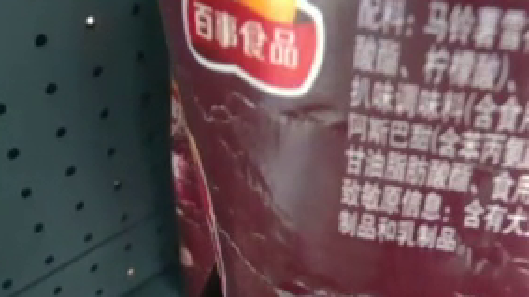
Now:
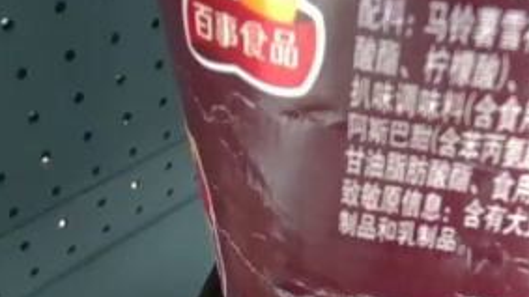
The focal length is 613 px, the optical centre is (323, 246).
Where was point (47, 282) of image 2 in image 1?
out of view
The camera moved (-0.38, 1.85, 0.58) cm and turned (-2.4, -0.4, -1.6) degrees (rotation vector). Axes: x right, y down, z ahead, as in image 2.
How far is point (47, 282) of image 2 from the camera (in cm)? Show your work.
Same point in image 1: out of view, so can't triangulate
Depth ≈ 34.7 cm
